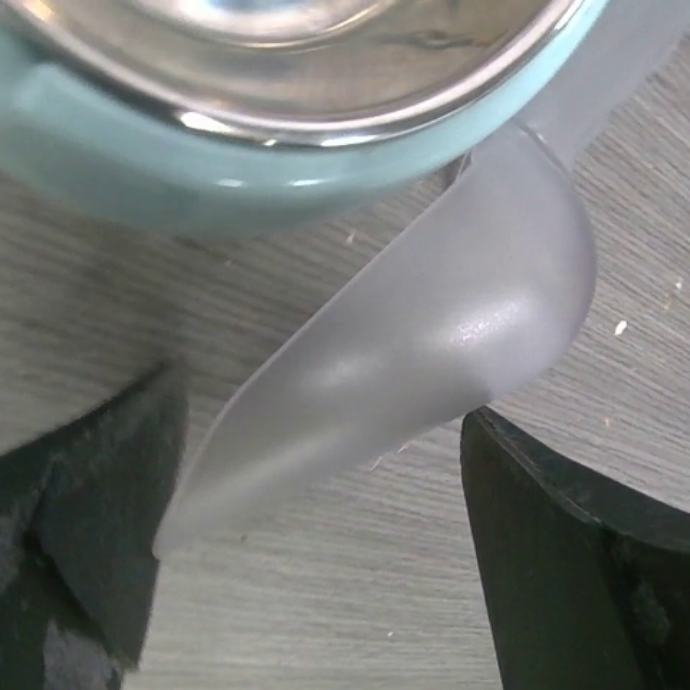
Compared with the jaws, the scoop @ (456, 315) is off to the right.
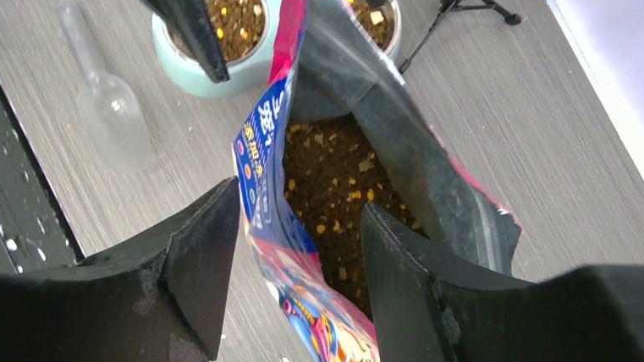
Compared with the jaws, the scoop @ (109, 108) is off to the left.
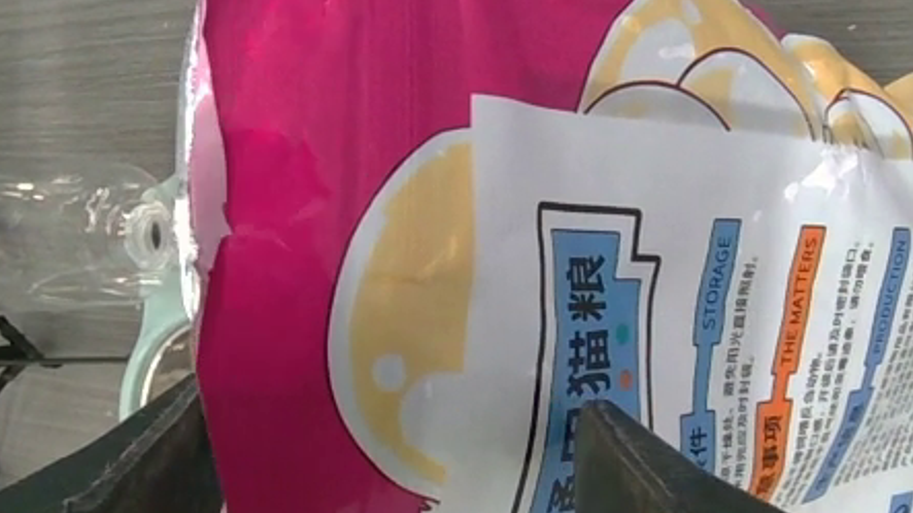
Compared with the jaws, the pet food bag @ (567, 194) is off to the right.
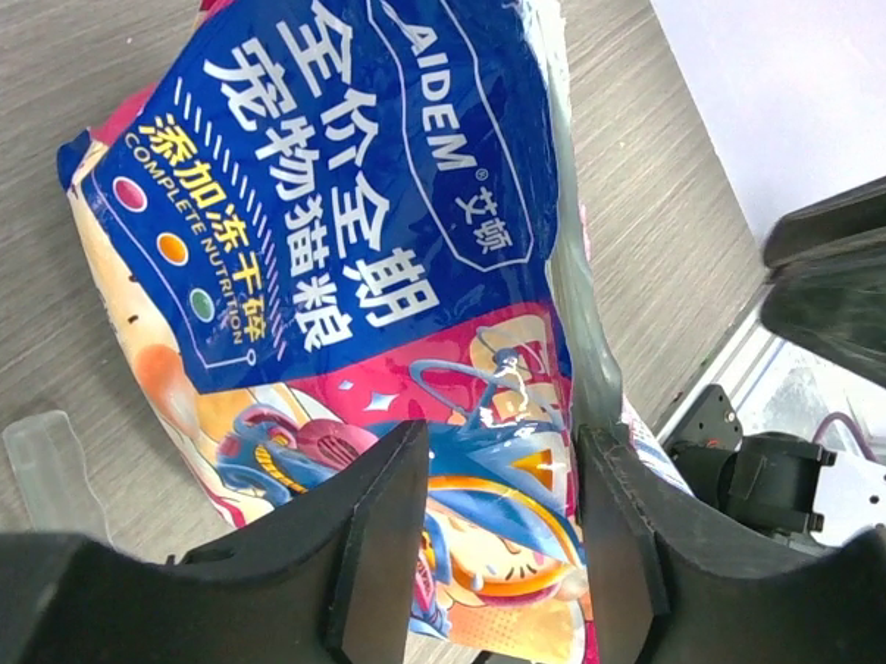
Compared with the jaws, the pet food bag @ (322, 191) is off to the left.
